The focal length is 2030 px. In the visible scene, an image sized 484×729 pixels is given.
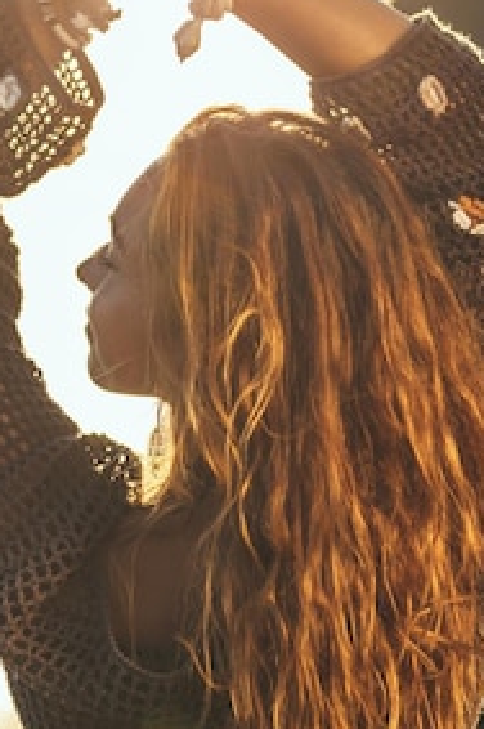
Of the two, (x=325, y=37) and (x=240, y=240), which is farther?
(x=325, y=37)

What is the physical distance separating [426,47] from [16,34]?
51 centimetres

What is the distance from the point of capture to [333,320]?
213 cm

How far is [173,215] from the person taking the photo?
7.01ft

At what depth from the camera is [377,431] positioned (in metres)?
2.18

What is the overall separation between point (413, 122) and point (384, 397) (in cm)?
46

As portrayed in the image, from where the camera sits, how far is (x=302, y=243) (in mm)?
2118

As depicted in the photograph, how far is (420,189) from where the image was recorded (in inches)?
96.9

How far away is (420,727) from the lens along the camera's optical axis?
2.27 meters

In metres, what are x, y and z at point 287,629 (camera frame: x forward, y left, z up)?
(2.13, -0.05, -0.28)

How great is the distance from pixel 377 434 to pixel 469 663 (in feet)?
1.04

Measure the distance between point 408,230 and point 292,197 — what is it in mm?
147

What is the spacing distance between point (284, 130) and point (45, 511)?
487mm

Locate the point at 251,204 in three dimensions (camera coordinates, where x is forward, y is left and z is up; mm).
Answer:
(2117, -9, 165)

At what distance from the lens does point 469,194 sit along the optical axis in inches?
97.1

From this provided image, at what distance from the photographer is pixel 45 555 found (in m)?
2.19

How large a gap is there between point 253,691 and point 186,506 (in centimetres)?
21

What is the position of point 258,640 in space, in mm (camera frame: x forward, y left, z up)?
(2121, -18, -289)

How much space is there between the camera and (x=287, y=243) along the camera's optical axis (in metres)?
2.12
